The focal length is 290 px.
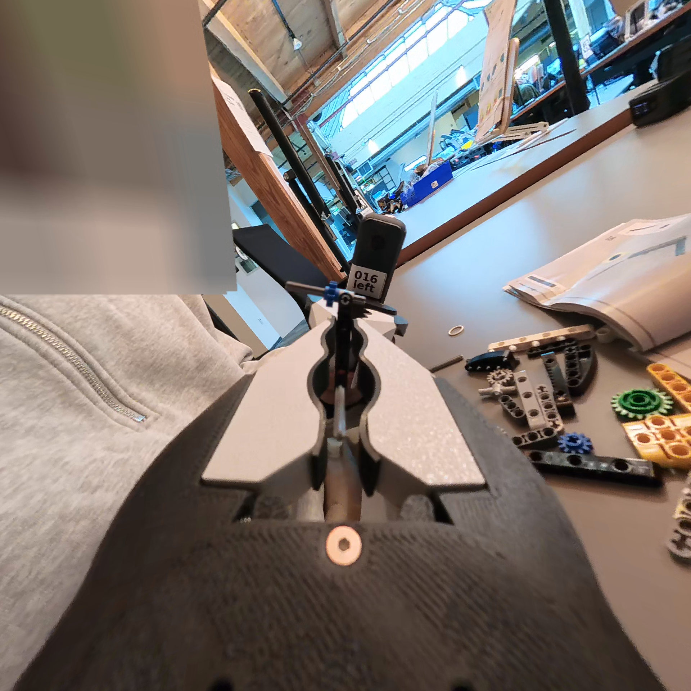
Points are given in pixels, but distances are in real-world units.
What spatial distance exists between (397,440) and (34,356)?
0.227m

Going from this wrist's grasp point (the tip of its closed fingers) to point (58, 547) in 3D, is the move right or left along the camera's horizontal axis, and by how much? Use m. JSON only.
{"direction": "left", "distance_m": 0.130}

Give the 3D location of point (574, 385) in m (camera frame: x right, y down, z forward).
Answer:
(0.139, 0.024, 0.175)

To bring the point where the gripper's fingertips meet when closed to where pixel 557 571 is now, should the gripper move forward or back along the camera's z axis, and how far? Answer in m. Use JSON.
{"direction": "back", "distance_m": 0.103}

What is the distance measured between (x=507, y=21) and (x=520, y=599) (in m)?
1.434

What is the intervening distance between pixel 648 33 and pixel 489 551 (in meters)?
2.907

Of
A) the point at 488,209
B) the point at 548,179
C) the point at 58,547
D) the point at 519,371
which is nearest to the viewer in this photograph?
the point at 58,547

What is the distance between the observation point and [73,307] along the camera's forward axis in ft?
0.690

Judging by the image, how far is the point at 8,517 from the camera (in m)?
0.126

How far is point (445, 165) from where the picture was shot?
5.713 ft

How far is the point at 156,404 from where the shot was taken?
0.761 feet

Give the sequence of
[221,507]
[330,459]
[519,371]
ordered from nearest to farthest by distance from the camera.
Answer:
1. [221,507]
2. [519,371]
3. [330,459]

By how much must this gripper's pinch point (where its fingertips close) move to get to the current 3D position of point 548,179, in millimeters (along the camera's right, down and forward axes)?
(416, -325, 440)

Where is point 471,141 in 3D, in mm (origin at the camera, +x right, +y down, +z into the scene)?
(2130, -3449, 4895)

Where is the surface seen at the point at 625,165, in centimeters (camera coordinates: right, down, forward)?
(40.6, -26.1, 42.0)

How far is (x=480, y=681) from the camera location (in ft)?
0.122

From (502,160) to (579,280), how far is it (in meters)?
1.110

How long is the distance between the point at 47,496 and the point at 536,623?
20.0 centimetres

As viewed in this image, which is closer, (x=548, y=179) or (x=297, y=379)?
(x=297, y=379)

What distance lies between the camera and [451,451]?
7.0 cm

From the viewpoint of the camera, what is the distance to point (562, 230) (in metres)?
0.364

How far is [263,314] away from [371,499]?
4365 mm

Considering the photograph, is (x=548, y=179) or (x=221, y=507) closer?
(x=221, y=507)

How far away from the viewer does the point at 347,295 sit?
14.7cm

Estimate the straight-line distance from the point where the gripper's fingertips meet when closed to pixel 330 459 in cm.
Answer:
16.4

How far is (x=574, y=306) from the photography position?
0.204 metres

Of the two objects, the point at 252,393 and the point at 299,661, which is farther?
the point at 252,393
